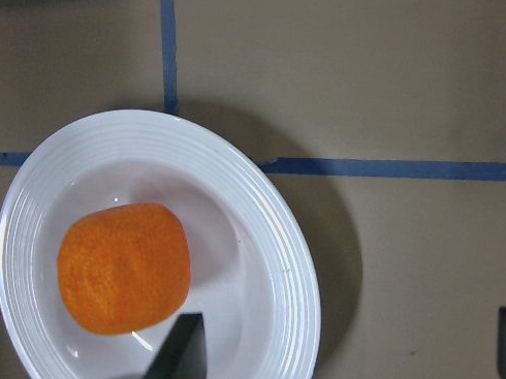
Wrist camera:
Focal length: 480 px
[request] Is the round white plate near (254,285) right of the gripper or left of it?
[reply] Left.
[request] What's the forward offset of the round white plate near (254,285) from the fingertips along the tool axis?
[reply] 12.4 centimeters.
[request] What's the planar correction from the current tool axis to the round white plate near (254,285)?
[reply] Left: 4.7 centimeters, down: 4.0 centimeters.
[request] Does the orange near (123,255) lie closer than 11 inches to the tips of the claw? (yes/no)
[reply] Yes.
